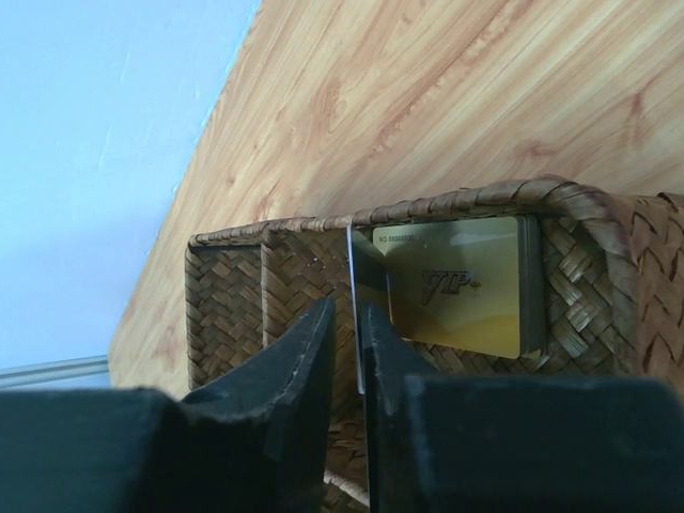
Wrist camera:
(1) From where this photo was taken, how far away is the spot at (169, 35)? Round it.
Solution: About 0.38 metres.
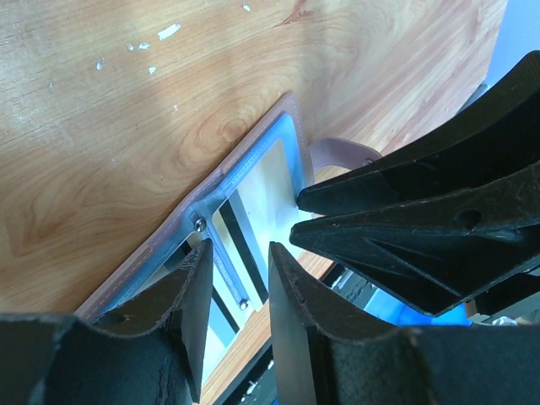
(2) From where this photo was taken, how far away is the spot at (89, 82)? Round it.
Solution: About 0.10 metres.
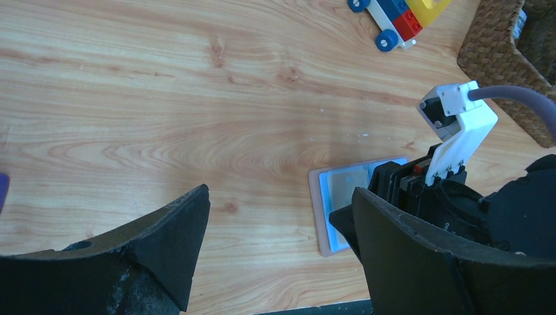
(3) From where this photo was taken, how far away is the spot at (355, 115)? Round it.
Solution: About 0.37 metres.
